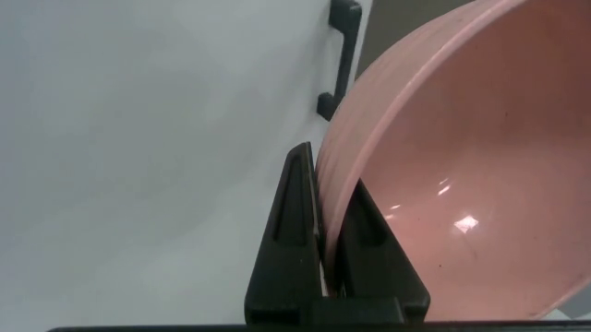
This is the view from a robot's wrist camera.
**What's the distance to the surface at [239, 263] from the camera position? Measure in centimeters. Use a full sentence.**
The distance from the camera to the surface at [239, 263] is 36.2 centimeters.

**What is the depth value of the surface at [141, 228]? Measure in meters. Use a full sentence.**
From the viewpoint of this photo, the surface at [141, 228] is 0.212 meters away.

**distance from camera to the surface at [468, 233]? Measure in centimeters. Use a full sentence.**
In camera coordinates, the surface at [468, 233] has a depth of 15.6 centimeters.

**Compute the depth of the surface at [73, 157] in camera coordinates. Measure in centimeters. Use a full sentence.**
From the lens, the surface at [73, 157] is about 14.6 centimeters away.

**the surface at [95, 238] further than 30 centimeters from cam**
no

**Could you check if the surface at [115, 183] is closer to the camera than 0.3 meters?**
yes

